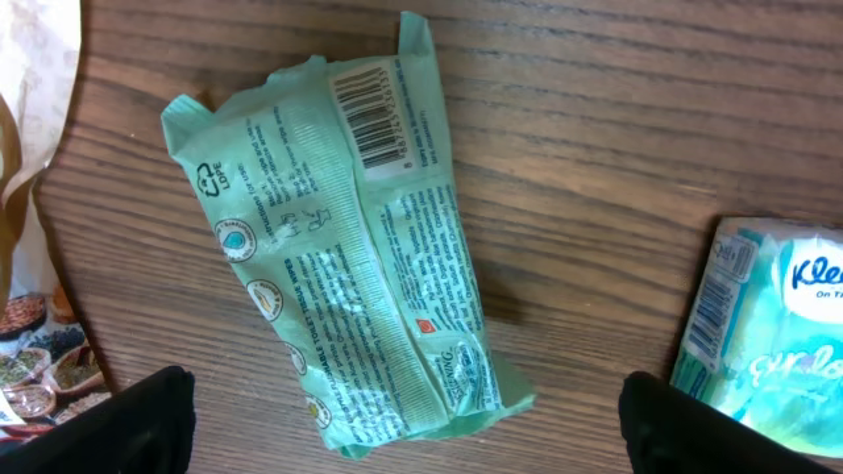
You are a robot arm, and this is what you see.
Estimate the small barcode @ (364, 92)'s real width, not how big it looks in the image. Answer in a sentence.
In reality, the small barcode @ (364, 92) is 14 millimeters wide.
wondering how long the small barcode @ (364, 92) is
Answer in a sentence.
End to end, the small barcode @ (364, 92) spans about 24 millimeters.
